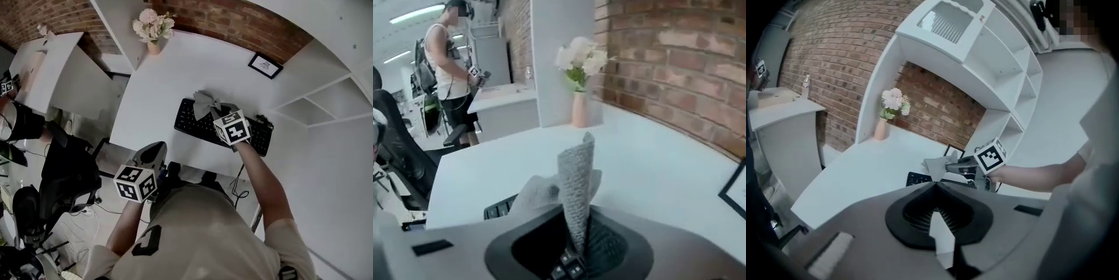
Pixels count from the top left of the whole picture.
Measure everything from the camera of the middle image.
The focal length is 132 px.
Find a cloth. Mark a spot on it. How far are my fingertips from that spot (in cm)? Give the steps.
Where the fingertips would meet: at (567, 203), depth ≈ 10.7 cm
Cloth: at (577, 170), depth ≈ 7.9 cm
Ahead = object depth − fingertip depth = 7.9 − 10.7 = -2.8 cm
Right of the fingertips ≈ 0.8 cm
Down from the fingertips ≈ -3.5 cm
Total distance = √(ahead² + right² + down²) = √((-2.8)² + 0.8² + (-3.5)²) = 4.6 cm
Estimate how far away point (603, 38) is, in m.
0.477
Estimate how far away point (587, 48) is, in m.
0.316
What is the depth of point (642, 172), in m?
0.297
